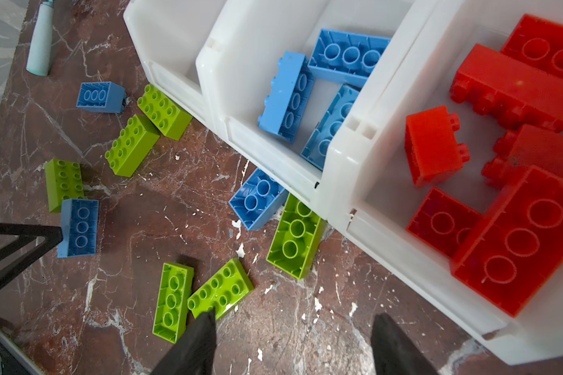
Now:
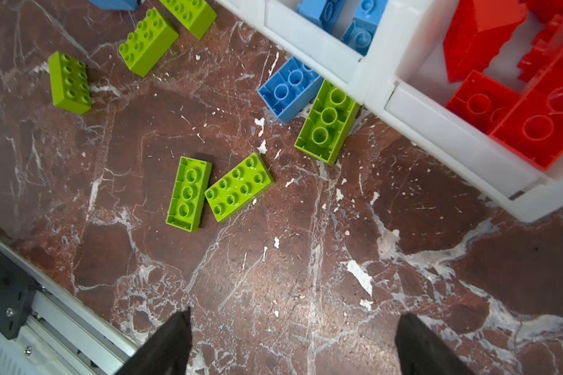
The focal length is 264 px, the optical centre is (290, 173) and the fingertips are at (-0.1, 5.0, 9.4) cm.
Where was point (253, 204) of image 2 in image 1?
[235, 311]
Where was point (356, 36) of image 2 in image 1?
[320, 143]
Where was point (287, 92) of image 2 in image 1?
[257, 203]
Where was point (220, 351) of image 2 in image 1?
out of view
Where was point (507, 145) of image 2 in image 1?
[470, 285]
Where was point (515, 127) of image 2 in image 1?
[477, 265]
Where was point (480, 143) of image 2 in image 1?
[443, 279]
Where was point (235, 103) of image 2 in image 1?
[213, 204]
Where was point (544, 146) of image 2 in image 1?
[509, 290]
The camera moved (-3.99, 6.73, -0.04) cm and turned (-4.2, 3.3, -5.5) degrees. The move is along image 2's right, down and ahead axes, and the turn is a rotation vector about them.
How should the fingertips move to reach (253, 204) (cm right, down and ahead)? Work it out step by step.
Match in image 1: (235, 311)
Lens distortion: small, but non-square pixels can throw off triangulation
Estimated depth ≈ 24.5 cm
Right of the camera ≈ -3.4 cm
Down from the camera ≈ 2.7 cm
Offset = (right, down, depth) − fingertips = (-3.4, 2.7, 24.5) − (-0.1, 5.0, 9.4) = (-3.3, -2.3, 15.1) cm
Between the fingers? no
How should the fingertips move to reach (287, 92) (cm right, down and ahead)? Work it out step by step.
Match in image 1: (257, 203)
Lens distortion: small, but non-square pixels can throw off triangulation
Estimated depth ≈ 23.2 cm
Right of the camera ≈ -0.2 cm
Down from the camera ≈ -6.7 cm
Offset = (right, down, depth) − fingertips = (-0.2, -6.7, 23.2) − (-0.1, 5.0, 9.4) = (-0.1, -11.7, 13.8) cm
Between the fingers? no
